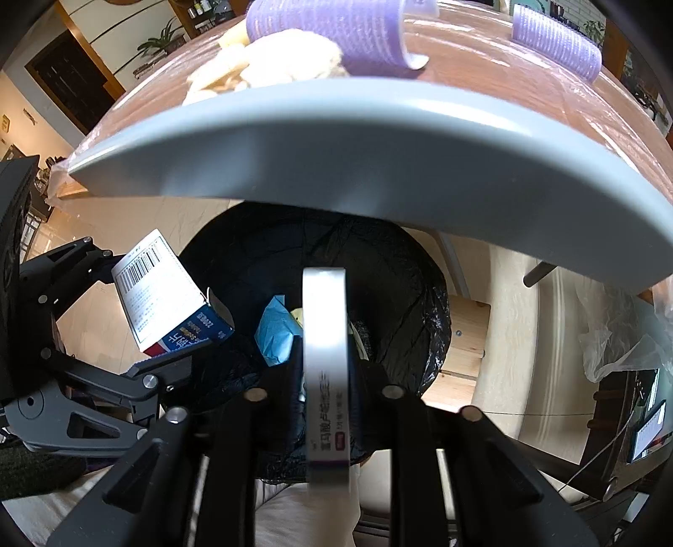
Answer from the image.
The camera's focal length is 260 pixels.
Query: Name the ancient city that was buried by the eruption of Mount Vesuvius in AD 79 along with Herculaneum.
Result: Pompeii was buried along with Herculaneum in that eruption.
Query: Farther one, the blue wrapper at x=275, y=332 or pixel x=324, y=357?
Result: The blue wrapper at x=275, y=332.
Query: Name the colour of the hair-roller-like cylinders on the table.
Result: Light purple
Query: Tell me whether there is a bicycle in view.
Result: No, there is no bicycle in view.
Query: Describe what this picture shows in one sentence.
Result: A black gripper holds a slim, light-coloured box above a bin lined with a black bag, beside a table with a curved grey edge, while another black gripper holds a blue and white box on the left.
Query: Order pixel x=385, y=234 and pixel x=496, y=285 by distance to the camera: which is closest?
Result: Going with pixel x=385, y=234.
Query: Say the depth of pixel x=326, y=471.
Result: Maybe 3.0 in.
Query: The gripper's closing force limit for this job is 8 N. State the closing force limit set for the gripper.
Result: The closing force limit is 8 N.
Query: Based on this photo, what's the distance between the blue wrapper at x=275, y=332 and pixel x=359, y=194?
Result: roughly 9.2 in
